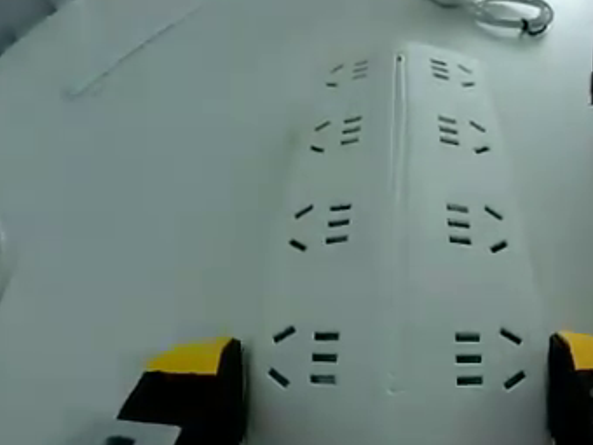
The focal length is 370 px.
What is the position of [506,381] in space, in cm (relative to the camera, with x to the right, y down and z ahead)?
(5.4, 4.6, 8.3)

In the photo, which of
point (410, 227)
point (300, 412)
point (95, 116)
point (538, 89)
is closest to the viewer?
point (300, 412)

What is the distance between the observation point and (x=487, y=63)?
20.6cm

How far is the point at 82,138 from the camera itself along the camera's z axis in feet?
0.828

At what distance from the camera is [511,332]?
0.299 feet

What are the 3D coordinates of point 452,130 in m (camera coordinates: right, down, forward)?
(0.062, -0.037, 0.135)

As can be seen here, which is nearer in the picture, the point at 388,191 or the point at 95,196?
the point at 388,191

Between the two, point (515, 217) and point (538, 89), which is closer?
point (515, 217)

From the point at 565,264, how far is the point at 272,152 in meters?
0.154

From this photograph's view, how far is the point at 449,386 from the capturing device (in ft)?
0.279

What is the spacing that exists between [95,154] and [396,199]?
0.219 m

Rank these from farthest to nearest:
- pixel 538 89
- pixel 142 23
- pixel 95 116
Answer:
pixel 142 23 → pixel 95 116 → pixel 538 89

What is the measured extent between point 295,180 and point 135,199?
0.364 ft

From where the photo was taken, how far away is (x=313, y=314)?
0.354 feet

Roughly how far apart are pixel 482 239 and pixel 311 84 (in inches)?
6.25

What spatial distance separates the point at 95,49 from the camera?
1.206ft

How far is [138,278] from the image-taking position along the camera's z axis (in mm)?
169

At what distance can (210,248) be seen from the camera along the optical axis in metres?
0.169

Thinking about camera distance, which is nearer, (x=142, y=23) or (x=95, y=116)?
(x=95, y=116)

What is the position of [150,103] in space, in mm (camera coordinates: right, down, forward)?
(-115, -83, 256)

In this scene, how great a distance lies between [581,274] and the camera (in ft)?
0.387

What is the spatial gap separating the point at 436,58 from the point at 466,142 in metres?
0.059

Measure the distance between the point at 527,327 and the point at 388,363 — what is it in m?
0.044
